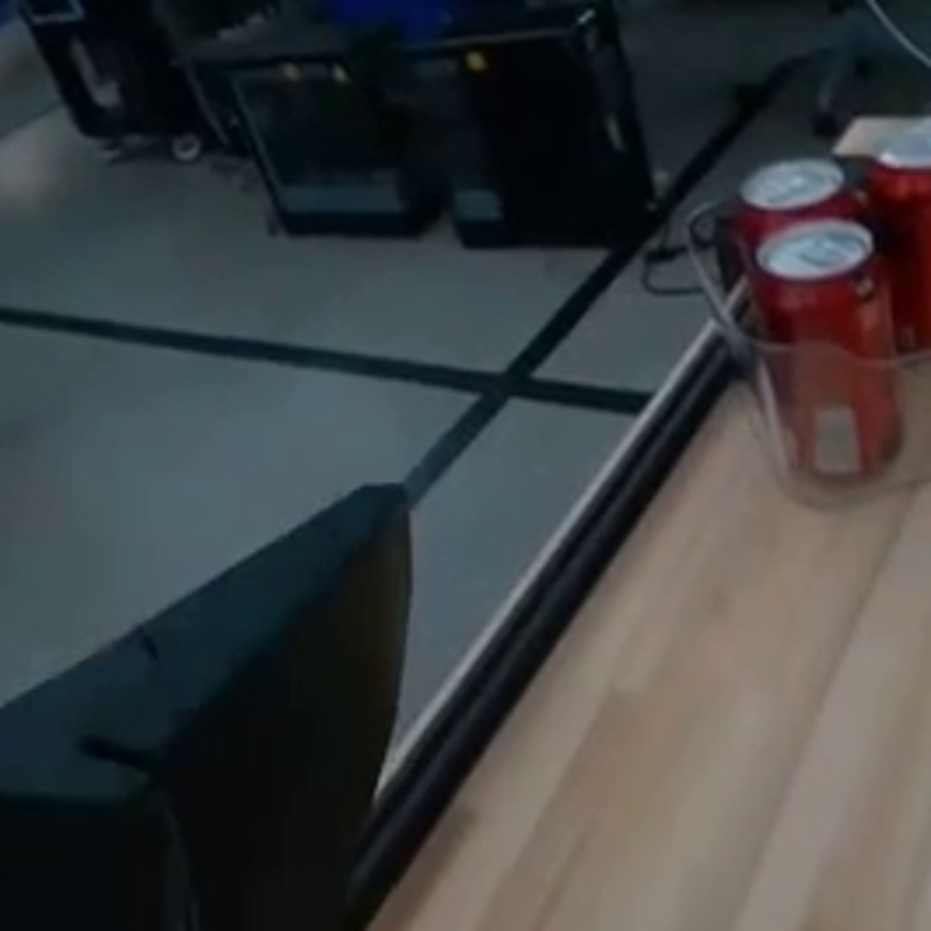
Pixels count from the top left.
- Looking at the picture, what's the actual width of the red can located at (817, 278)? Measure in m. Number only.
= 0.059
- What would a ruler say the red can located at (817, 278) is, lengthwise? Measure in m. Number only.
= 0.128
